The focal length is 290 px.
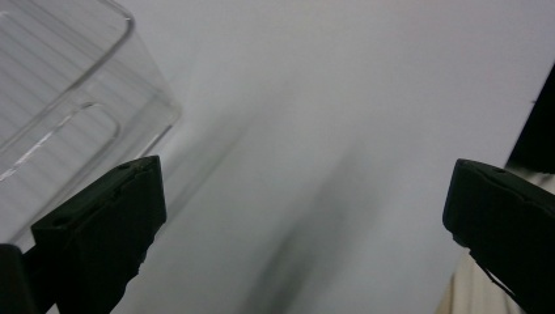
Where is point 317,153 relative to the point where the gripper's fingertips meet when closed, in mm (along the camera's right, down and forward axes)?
(16, -10, 69)

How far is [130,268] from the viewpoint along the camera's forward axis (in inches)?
2.83

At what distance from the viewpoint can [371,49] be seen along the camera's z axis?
0.682ft

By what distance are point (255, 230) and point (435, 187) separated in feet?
0.38

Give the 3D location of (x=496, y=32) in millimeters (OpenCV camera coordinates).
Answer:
(170, -97, 219)

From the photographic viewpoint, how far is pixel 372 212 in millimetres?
174

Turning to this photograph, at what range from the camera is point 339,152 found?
0.18 m

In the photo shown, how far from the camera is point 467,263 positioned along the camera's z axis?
18.3cm

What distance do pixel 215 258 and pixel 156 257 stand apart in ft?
0.11

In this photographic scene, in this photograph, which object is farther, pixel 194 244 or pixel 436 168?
pixel 436 168

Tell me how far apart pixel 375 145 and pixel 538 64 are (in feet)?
0.49

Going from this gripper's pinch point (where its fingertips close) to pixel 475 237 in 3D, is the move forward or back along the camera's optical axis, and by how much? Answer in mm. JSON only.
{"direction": "back", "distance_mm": 37}

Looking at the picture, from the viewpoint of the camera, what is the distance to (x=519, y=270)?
0.215 ft

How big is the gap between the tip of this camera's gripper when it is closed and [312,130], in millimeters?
79

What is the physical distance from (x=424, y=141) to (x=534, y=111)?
3.99 inches

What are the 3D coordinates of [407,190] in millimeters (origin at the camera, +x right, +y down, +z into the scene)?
(82, 21, 179)

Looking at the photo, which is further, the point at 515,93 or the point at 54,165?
the point at 515,93

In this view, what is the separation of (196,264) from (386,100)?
0.16m

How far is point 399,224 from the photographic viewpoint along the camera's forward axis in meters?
0.17

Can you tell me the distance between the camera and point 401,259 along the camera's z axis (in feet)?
0.55

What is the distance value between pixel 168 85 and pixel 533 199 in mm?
192

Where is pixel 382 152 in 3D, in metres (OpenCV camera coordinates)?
(0.069, -0.003, 0.185)

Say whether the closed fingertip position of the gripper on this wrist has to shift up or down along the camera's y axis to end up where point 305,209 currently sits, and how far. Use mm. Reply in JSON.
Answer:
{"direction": "down", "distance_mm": 24}

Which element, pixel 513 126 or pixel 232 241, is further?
pixel 513 126

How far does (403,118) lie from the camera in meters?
0.19
